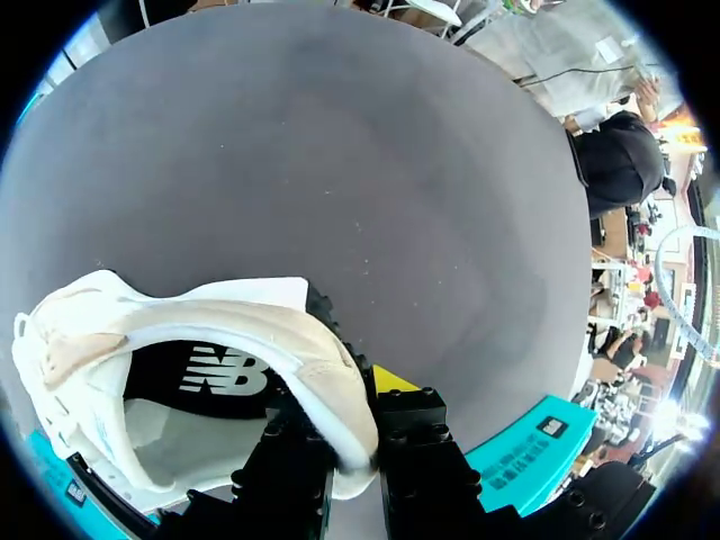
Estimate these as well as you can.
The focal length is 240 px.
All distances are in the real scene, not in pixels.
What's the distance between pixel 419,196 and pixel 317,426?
My estimate is 19.5 cm.
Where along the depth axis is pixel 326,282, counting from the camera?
Close to 17.9 cm.
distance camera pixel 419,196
That's 20.2 cm.
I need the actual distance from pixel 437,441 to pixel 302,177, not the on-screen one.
Looks like 18.2 cm.
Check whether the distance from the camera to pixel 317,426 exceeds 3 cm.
yep
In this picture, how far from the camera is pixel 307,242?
Looks like 17.3 cm.
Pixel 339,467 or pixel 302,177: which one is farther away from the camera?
Pixel 302,177 is the farther one.
